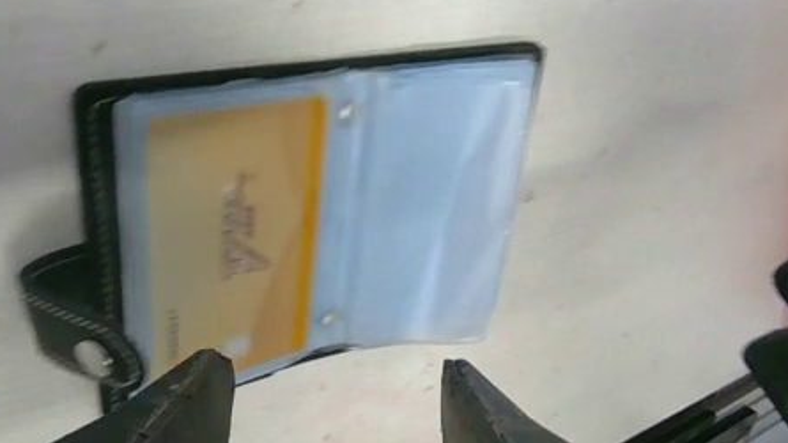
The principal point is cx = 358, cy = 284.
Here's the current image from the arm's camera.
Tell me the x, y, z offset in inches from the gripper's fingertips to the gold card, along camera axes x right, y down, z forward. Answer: (-1.1, -2.0, 2.1)
